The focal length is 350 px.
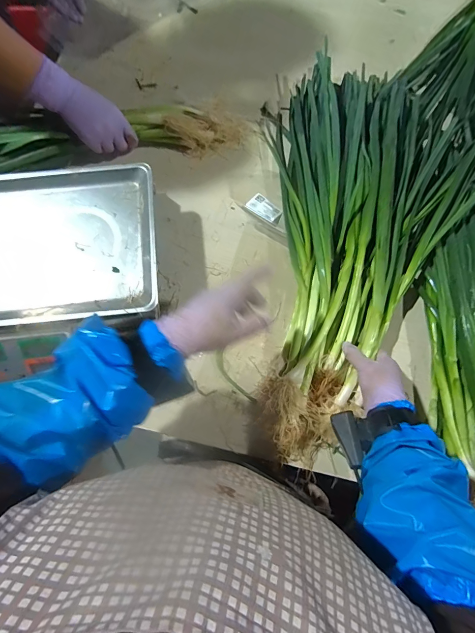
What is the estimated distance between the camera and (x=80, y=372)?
323 millimetres

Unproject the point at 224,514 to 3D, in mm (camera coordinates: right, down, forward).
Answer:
(-9, 137, 239)

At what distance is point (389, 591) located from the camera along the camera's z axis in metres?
0.242

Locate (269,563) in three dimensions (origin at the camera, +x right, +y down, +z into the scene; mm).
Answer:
(20, 151, 211)

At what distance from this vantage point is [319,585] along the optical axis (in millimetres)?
216

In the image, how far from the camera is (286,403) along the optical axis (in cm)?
50.7

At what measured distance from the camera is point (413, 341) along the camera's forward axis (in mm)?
588

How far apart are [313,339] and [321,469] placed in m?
0.204

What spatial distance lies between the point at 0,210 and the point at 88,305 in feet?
0.697

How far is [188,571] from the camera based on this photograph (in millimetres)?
191

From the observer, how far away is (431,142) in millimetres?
666

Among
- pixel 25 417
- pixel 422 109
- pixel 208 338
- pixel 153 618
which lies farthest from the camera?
pixel 422 109

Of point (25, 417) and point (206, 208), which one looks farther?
point (206, 208)

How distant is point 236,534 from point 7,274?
0.507 meters

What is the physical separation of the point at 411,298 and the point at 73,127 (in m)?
0.646

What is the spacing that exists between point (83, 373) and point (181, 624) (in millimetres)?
218

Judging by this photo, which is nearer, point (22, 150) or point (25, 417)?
point (25, 417)

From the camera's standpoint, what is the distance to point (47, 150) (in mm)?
610

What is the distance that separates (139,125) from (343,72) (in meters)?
0.454

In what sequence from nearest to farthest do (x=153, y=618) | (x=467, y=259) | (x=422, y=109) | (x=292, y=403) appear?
1. (x=153, y=618)
2. (x=292, y=403)
3. (x=467, y=259)
4. (x=422, y=109)

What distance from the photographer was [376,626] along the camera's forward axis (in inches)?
8.30

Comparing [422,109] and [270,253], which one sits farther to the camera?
[422,109]

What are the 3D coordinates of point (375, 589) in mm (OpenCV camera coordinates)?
(94, 186, 237)
